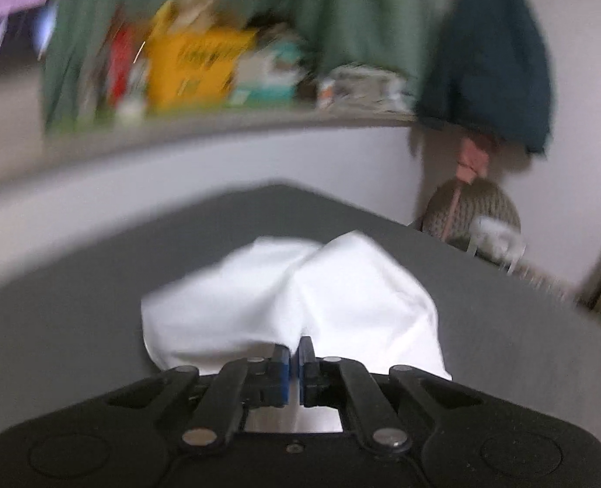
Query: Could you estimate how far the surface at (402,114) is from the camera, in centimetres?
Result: It's about 107.8 centimetres away.
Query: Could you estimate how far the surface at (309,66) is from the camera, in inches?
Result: Approximately 47.3 inches.
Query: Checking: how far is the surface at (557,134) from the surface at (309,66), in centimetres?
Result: Best guess: 114.3 centimetres.
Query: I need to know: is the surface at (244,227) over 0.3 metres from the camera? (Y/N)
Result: Y.
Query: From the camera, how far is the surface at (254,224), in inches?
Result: About 20.0 inches.
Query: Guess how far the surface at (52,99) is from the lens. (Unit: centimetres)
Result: Approximately 68.1 centimetres.
